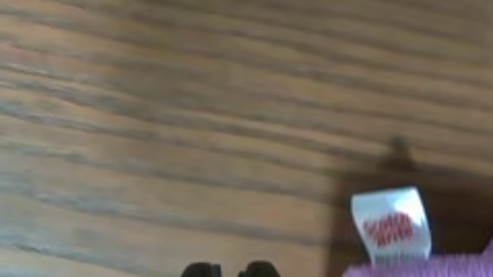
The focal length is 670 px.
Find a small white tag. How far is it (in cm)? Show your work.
Location: (386, 211)
Edge pixels: (359, 231), (426, 220)
Span in the image = √((426 - 359)² + (231 - 220)²) = 68 px
Actual span ≈ 1.8 cm
Distance from the camera = focal length · actual span / span in the image = 670 · 1.8 / 68 = 17.7 cm
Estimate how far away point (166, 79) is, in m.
0.176
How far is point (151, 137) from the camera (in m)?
0.175
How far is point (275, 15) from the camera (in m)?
0.183
